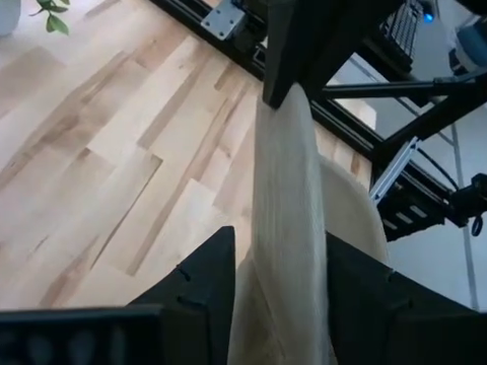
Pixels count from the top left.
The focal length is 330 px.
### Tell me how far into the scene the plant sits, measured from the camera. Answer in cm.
38.0 centimeters

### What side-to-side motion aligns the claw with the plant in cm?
left 23.7 centimeters

